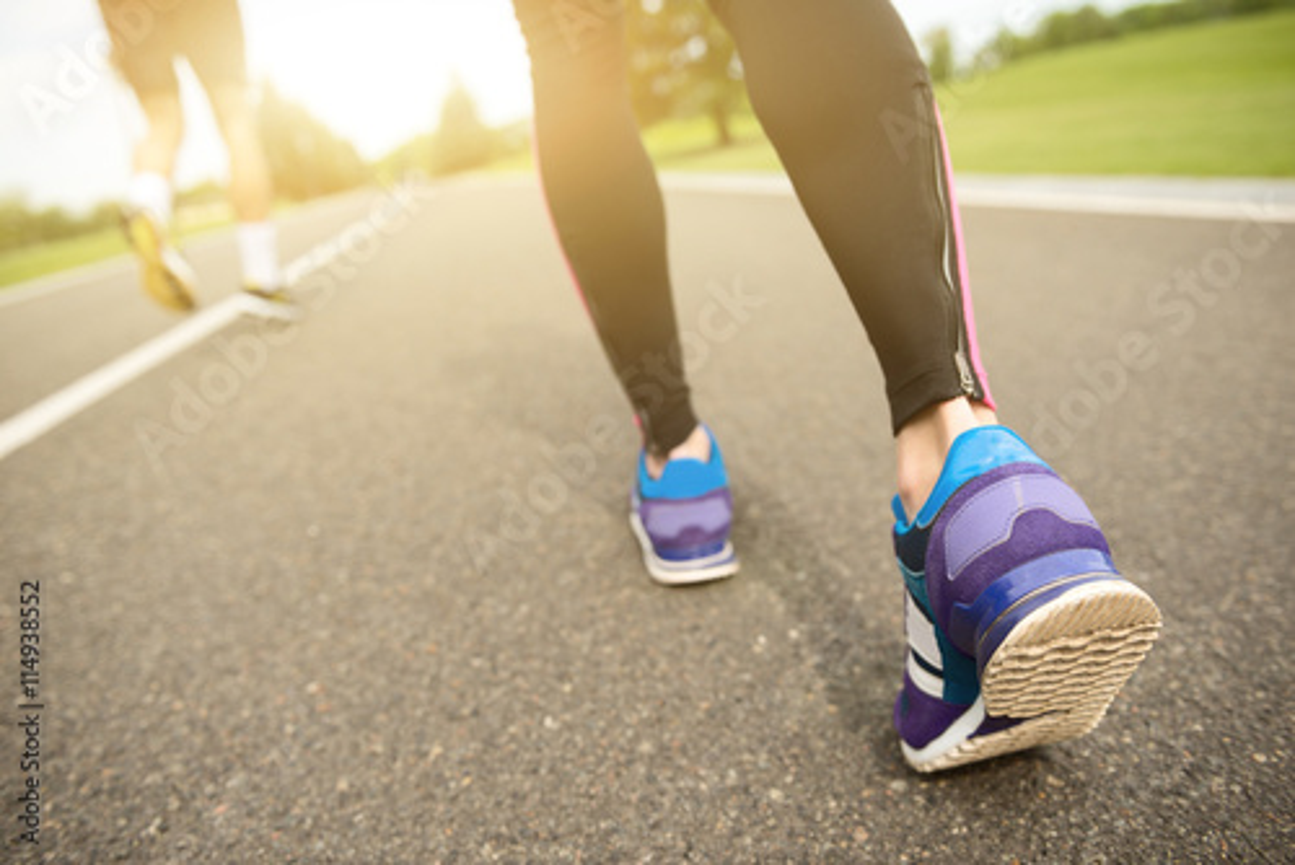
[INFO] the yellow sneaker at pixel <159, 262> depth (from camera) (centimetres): 140
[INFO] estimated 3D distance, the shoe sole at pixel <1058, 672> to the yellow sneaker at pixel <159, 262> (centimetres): 145
